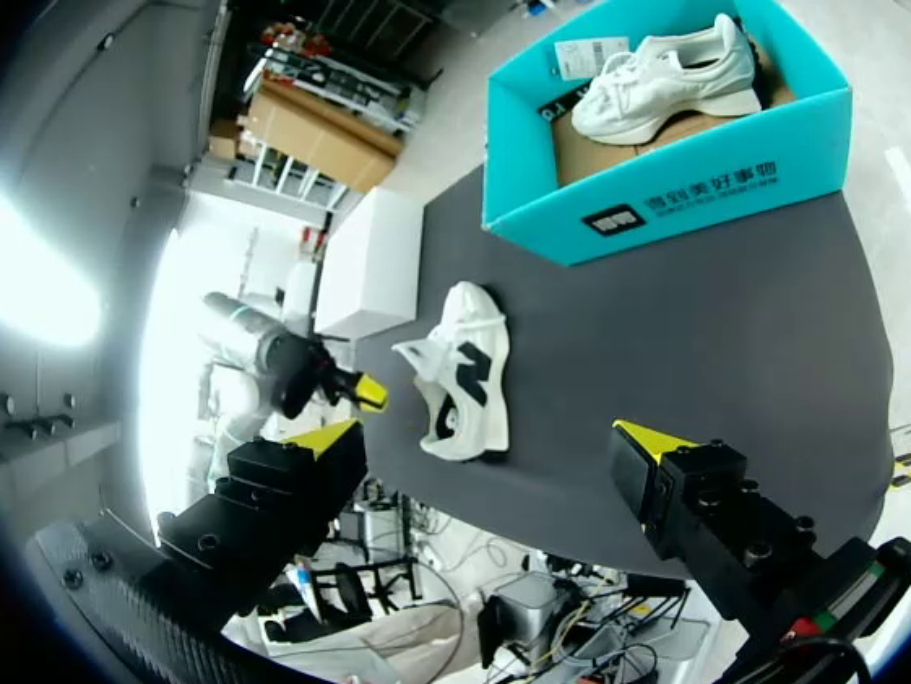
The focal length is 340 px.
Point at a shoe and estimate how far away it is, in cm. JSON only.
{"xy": [460, 361], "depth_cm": 49.1}
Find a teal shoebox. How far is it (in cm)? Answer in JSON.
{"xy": [744, 153], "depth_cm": 20.4}
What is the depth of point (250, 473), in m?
0.063
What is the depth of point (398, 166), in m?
3.246
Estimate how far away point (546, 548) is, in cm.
39.4
